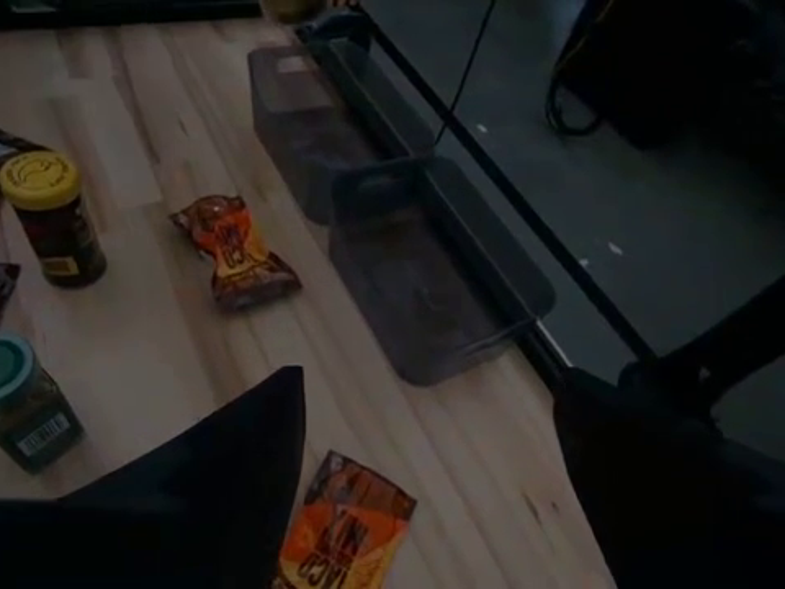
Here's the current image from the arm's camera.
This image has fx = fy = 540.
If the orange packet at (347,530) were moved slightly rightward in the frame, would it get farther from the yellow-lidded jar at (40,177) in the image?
Yes.
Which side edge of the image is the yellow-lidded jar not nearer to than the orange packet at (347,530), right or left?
Right.
